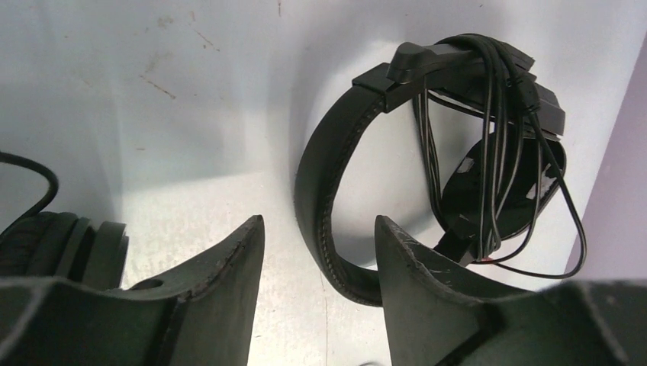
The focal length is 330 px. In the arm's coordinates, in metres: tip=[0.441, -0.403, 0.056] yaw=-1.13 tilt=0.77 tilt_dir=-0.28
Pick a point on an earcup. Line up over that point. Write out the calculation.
Earcup: at (32, 245)
Spot straight below the gripper: (320, 222)
Error right in the image ≈ -0.097 m
Error up in the image ≈ 0.018 m, after correcting for the viewing angle (in raw pixels, the point is below the landing spot)
Image right, in the arm's axes = (cos(yaw), sin(yaw)) = (cos(-1.13), sin(-1.13)) = (0.427, -0.904)
Image up, in the arm's axes = (-sin(yaw), cos(yaw)) = (0.904, 0.427)
Move = error right × image right + error up × image up = -0.097 × (0.427, -0.904) + 0.018 × (0.904, 0.427) = (-0.025, 0.095) m
New position = tip + move = (0.441, -0.403) + (-0.025, 0.095) = (0.416, -0.308) m
Length of the move = √((-0.025)² + 0.095²) = 0.098 m
Lined up before moving (within 0.02 m)? 0.098 ≥ 0.02, so no
